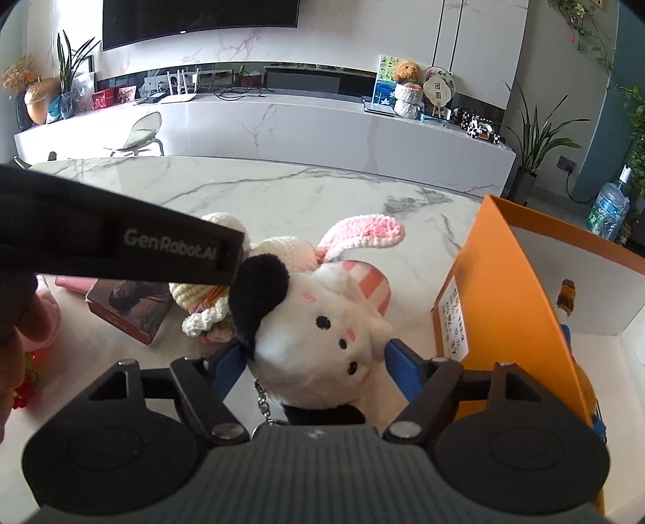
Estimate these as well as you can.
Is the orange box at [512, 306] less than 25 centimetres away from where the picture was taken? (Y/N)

Y

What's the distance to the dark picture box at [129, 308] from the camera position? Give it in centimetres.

Approximately 17.8 centimetres

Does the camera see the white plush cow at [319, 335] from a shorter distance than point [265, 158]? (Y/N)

Y

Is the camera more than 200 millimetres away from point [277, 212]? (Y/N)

Y

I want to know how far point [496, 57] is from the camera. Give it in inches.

Approximately 42.8 inches

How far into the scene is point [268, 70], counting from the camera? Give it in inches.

Approximately 53.0 inches

